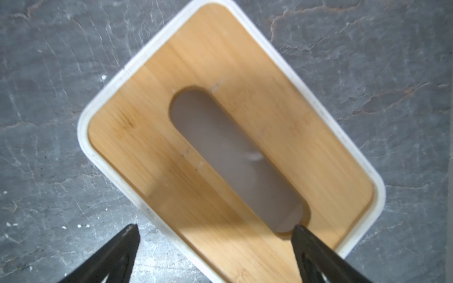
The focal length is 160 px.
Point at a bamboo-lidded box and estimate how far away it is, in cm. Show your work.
Pixel: (210, 134)
Edge pixels: (162, 230), (309, 89)
Size in the image = √((309 - 162)² + (230 - 89)²) = 204 px
Actual size ≈ 20.0 cm
Depth = focal length · actual size / size in the image = 160 · 20.0 / 204 = 15.7 cm
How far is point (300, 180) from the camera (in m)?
0.166
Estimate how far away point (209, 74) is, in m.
0.156
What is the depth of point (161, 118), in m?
0.153
